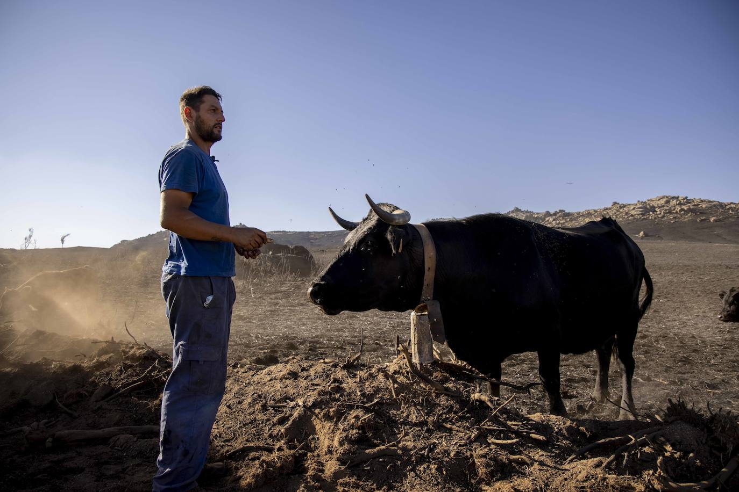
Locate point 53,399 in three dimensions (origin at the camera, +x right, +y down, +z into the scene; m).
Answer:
(-3.02, 1.47, 4.14)

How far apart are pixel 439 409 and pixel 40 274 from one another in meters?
8.54

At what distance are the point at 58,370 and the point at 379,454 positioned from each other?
380 centimetres

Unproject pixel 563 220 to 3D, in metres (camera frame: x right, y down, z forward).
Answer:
(20.68, -2.72, 46.16)

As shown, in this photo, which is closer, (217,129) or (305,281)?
(217,129)

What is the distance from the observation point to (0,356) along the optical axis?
4.88 meters

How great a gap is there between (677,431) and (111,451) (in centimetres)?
390

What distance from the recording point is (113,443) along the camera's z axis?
10.9 feet

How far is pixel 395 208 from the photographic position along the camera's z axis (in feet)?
14.0

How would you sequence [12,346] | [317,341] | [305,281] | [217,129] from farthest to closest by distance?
1. [305,281]
2. [317,341]
3. [12,346]
4. [217,129]

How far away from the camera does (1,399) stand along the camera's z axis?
13.5 ft

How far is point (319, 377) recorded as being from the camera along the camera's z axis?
3848 millimetres

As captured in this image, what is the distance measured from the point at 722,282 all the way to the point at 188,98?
16681mm

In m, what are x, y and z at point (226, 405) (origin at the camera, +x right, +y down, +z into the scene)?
(-1.25, 1.40, 3.80)

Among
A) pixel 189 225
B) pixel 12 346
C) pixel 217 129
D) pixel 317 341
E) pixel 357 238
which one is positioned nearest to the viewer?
pixel 189 225

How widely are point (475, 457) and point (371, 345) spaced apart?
4573 millimetres

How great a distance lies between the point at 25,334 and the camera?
5.94m

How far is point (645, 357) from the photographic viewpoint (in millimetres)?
6777

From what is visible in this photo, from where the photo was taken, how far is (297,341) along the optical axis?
23.9 ft

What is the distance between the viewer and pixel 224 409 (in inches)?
147

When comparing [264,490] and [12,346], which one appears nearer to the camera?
[264,490]

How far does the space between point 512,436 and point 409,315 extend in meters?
7.09

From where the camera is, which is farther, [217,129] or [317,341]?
[317,341]
